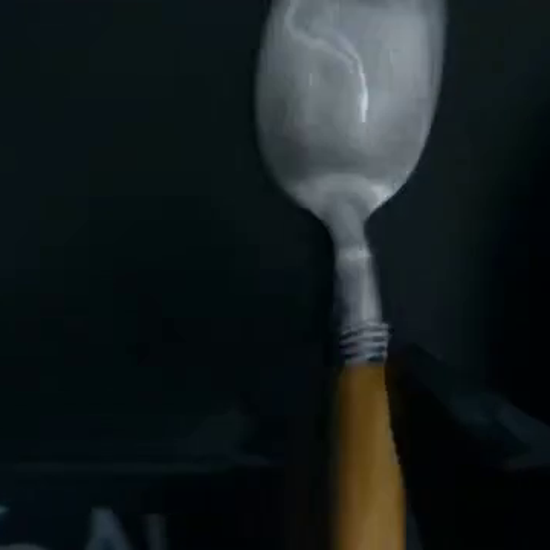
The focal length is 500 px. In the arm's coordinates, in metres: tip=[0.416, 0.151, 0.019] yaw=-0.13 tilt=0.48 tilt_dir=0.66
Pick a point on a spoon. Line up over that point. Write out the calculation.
Spoon: at (350, 51)
Where the gripper would land: (342, 359)
Offset right in the image ≈ 0.002 m
Offset up in the image ≈ 0.072 m
Image right, in the arm's axes = (cos(yaw), sin(yaw)) = (cos(-0.13), sin(-0.13)) = (0.992, -0.130)
Image up, in the arm's axes = (-sin(yaw), cos(yaw)) = (0.130, 0.992)
Move = offset right * image right + offset up * image up = 0.002 * (0.992, -0.130) + 0.072 * (0.130, 0.992) = (0.011, 0.071) m
New position = tip + move = (0.416, 0.151) + (0.011, 0.071) = (0.427, 0.222) m
Distance to move = sqrt(0.011^2 + 0.071^2) = 0.072 m
Lined up already (within 0.02 m)? 0.072 >= 0.02, so no
